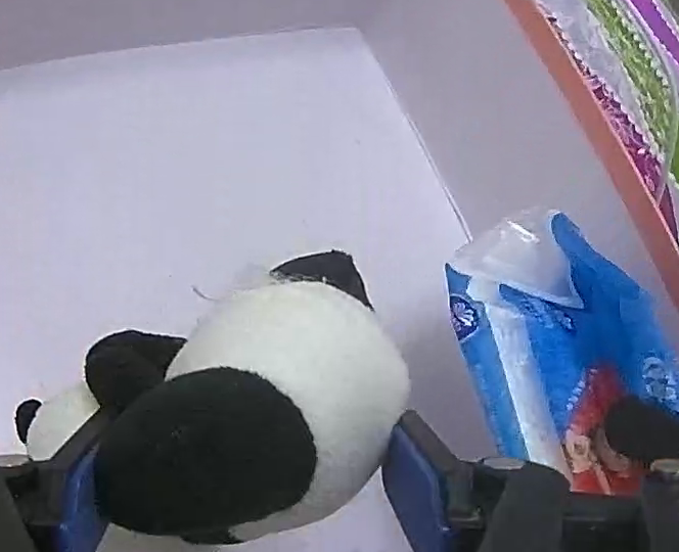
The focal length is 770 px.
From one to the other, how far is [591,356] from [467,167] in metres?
0.16

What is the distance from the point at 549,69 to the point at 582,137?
0.04 metres

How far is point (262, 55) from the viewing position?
0.40 m

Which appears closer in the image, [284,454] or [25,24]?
[284,454]

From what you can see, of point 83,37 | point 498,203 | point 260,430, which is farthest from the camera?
point 498,203

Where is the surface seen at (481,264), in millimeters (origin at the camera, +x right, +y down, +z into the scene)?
(52, -4, 280)

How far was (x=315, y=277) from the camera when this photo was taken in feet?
0.61

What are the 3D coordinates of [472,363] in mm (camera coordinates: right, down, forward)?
(47, 31, 265)

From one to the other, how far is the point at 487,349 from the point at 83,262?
0.17 meters

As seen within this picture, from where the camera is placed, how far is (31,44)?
0.32m

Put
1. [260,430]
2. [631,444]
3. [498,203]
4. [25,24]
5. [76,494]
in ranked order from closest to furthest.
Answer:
[76,494] → [260,430] → [631,444] → [25,24] → [498,203]

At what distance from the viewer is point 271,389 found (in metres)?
0.13

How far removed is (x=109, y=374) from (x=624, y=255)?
250mm

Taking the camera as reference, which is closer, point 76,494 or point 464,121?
point 76,494

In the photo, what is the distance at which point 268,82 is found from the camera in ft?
1.30

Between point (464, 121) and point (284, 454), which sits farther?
point (464, 121)

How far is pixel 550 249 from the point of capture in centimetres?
28.6

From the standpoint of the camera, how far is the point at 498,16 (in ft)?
1.16

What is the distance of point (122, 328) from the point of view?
31.2 cm

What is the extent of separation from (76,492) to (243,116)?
301 millimetres

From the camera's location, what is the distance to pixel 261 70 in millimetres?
397

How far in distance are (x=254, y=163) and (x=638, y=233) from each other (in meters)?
0.19

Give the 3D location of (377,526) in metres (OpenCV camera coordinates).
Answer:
(0.018, 0.111, 0.327)
